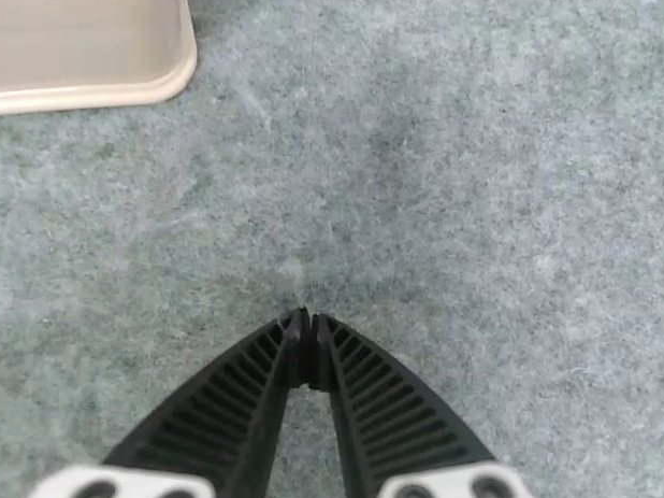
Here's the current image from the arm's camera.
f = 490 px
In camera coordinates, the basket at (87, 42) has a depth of 12.0 centimeters.
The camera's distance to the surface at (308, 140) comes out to 15.9 centimeters.
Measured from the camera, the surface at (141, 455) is 7.9 centimeters away.
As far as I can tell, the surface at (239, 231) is 14.8 centimeters from the camera.
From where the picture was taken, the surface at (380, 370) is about 10.5 centimeters away.
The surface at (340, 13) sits 17.1 centimeters from the camera.
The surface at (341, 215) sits 15.6 centimeters from the camera.
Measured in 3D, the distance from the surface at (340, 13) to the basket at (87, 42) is 8.7 centimeters.
